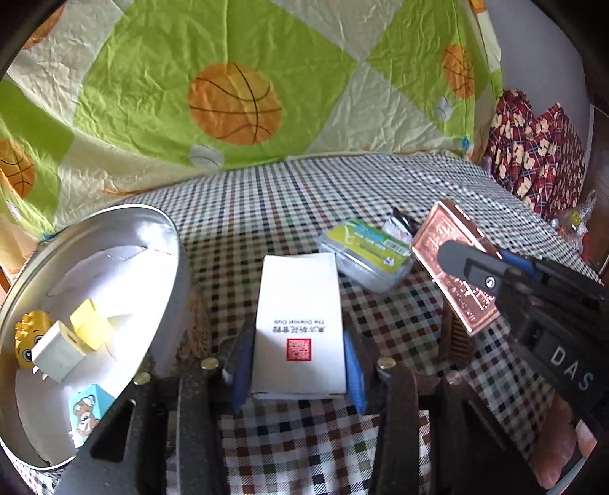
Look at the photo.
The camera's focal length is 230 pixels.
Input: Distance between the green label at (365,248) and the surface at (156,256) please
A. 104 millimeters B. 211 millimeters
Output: B
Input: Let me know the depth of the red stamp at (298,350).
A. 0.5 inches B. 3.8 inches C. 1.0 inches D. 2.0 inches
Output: B
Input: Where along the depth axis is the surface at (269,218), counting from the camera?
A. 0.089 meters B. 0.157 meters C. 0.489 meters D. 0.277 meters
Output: D
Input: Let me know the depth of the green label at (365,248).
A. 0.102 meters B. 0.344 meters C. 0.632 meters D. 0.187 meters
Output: D
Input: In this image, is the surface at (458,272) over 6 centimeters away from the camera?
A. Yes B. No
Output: A
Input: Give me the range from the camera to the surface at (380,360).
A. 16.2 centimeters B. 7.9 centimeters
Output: B
